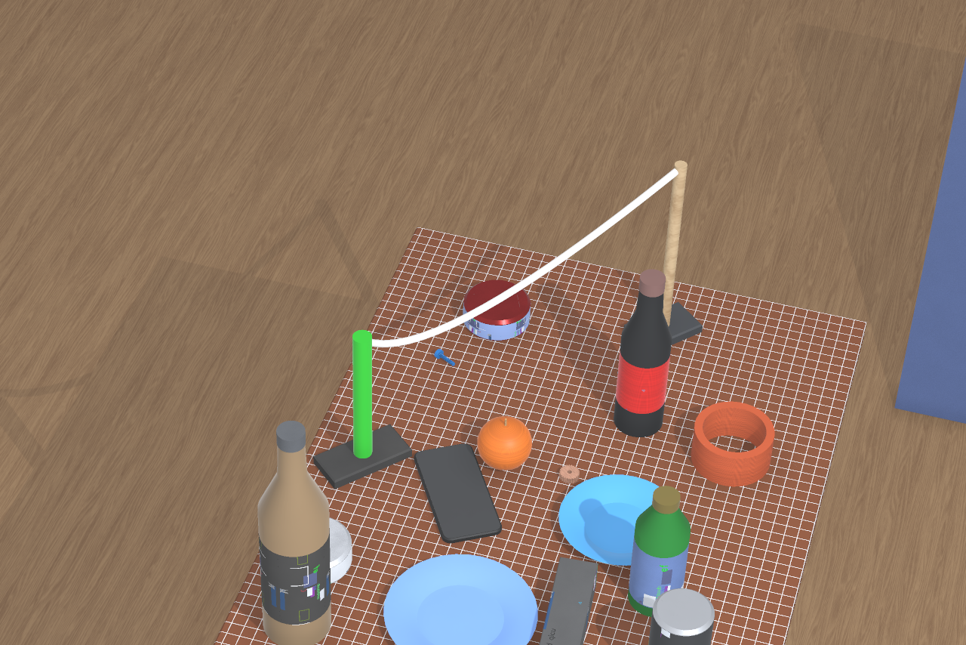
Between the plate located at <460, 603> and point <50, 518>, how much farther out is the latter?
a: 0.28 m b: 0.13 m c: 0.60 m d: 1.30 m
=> d
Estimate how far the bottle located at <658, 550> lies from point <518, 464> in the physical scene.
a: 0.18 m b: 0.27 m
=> b
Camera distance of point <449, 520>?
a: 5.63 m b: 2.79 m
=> b
